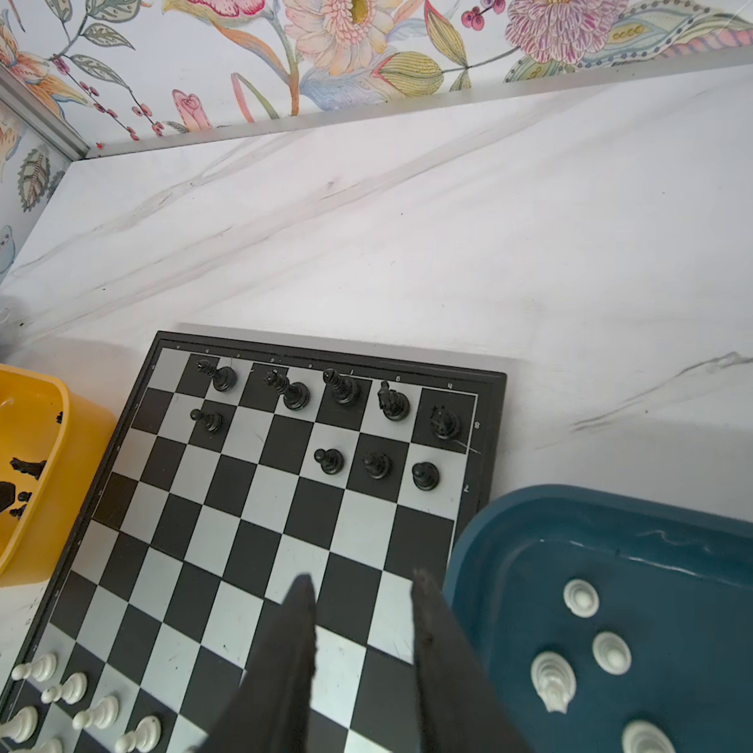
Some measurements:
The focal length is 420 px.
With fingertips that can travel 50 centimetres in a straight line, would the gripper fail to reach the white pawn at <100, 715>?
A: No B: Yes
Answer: A
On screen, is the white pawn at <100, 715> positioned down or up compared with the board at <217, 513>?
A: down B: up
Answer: A
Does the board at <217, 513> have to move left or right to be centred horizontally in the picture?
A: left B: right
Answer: B
